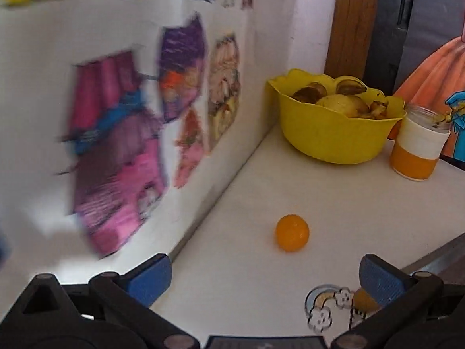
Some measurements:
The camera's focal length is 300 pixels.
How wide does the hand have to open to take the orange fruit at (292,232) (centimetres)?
3.4 centimetres
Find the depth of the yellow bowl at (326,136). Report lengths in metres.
0.383 metres
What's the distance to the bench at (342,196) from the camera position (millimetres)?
370 millimetres
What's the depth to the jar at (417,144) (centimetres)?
39.7 centimetres
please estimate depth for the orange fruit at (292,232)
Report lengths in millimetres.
271 millimetres
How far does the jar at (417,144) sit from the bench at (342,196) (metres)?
0.152 metres
